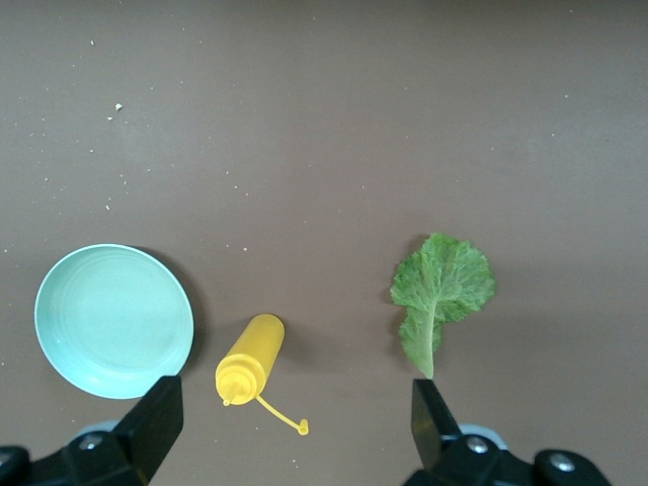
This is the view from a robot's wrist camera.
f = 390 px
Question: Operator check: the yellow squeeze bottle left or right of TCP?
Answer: left

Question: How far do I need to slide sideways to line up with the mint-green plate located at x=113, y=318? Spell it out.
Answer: left twenty-six centimetres

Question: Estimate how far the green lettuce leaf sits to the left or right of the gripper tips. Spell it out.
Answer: right fifteen centimetres

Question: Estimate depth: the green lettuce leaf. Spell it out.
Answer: forty-seven centimetres

